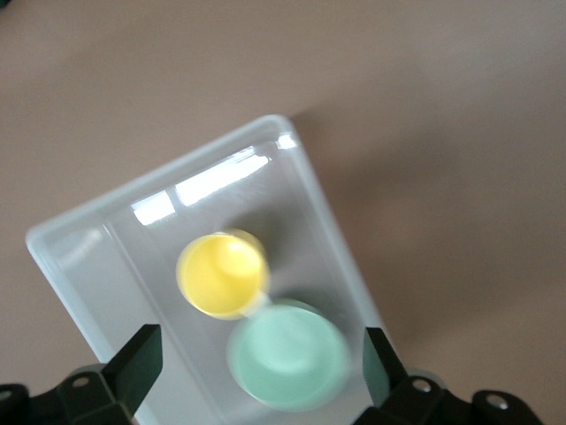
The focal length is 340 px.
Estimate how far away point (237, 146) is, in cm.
34.5
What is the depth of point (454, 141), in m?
0.369
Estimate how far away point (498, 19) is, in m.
0.346
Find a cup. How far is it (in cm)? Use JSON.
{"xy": [222, 274], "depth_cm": 35.9}
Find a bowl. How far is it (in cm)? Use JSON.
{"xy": [287, 355], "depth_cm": 41.8}
